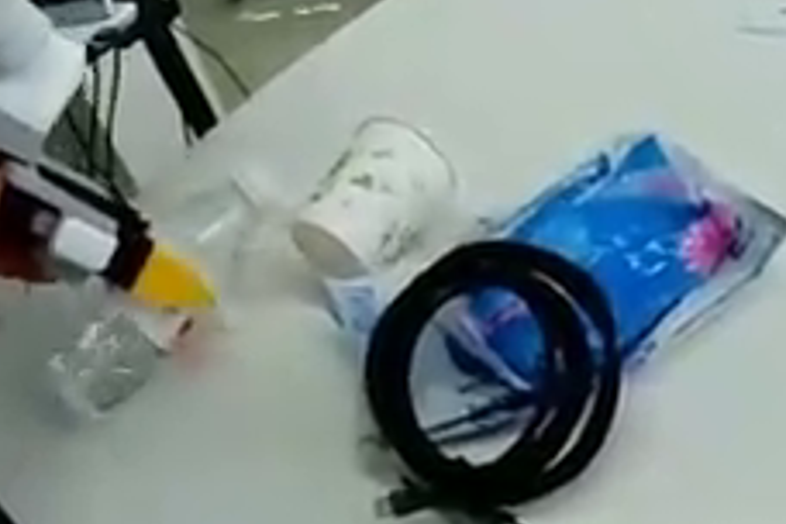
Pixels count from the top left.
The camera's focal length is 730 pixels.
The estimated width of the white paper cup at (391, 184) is 2.4 in.
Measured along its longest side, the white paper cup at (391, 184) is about 3.7 in.
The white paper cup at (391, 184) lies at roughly 15.4 in from the camera.
